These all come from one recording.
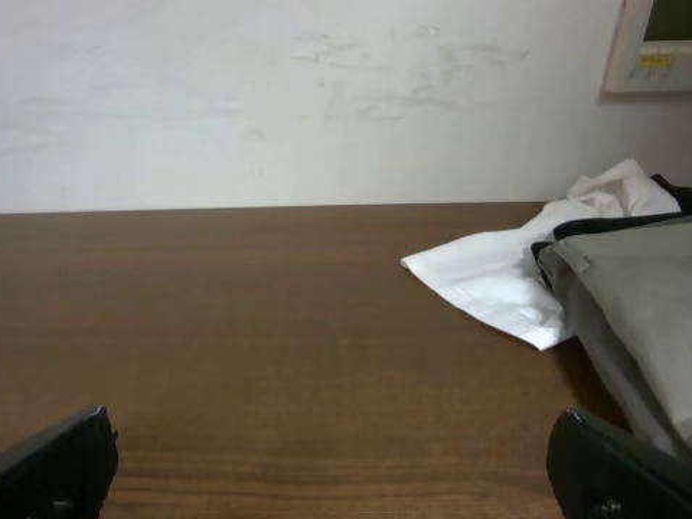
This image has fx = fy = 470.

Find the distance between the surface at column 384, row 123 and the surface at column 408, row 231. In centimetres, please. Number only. 14.2
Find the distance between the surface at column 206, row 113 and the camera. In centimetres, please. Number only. 57.2
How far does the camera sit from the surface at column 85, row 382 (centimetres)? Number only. 34.6
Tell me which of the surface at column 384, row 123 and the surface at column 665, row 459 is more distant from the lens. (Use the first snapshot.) surface at column 384, row 123
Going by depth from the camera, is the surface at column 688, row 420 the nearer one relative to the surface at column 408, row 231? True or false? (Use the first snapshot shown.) True
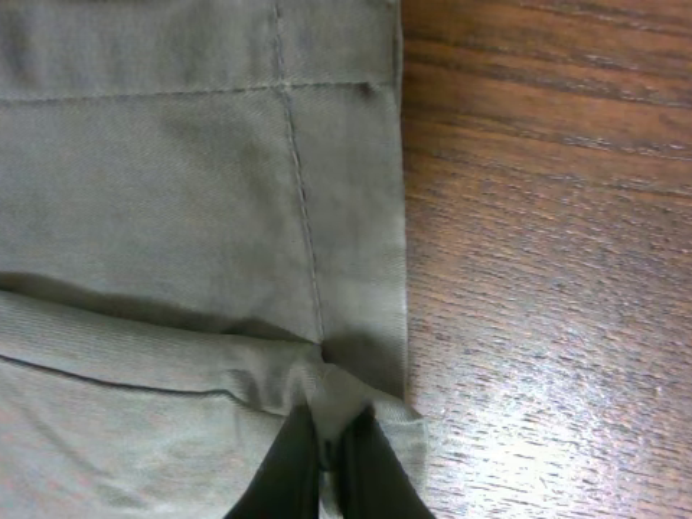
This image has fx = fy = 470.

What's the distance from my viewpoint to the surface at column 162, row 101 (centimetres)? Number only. 8.6
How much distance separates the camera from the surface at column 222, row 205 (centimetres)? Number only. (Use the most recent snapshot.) 9.3
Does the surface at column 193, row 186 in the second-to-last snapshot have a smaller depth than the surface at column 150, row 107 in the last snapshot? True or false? False
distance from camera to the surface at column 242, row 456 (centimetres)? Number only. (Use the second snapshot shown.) 11.4
